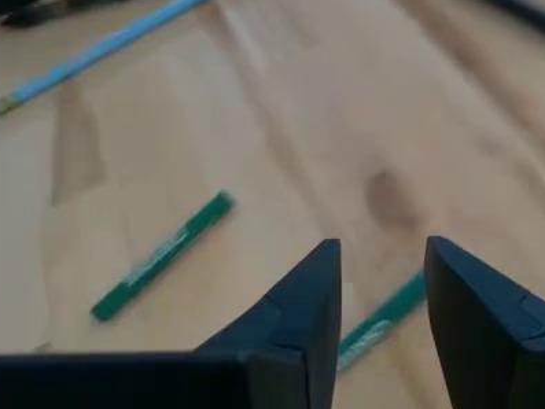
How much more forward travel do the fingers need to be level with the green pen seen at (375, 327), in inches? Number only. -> 1.4
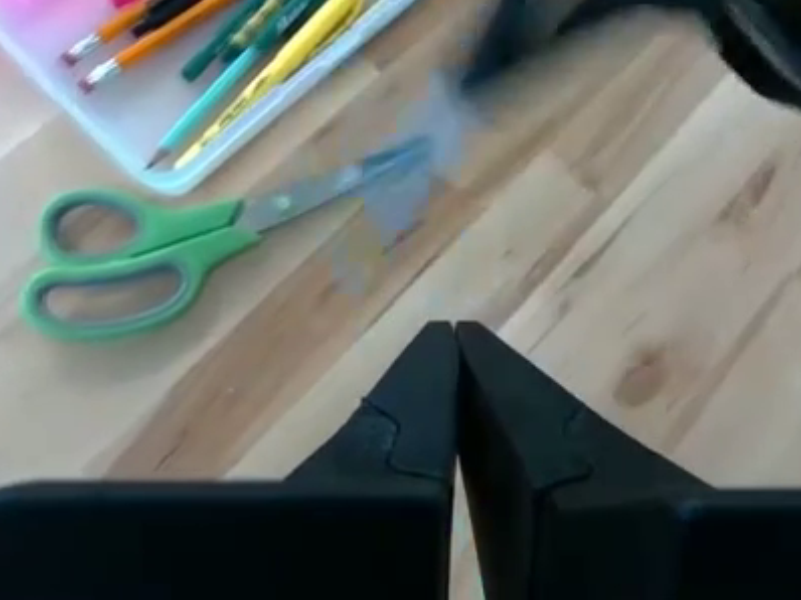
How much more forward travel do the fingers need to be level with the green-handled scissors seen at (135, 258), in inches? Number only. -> 6.5
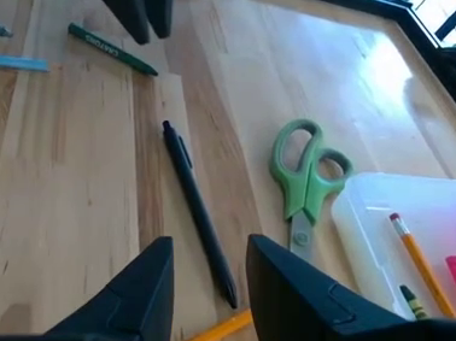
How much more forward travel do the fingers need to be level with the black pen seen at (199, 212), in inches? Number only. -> 5.5
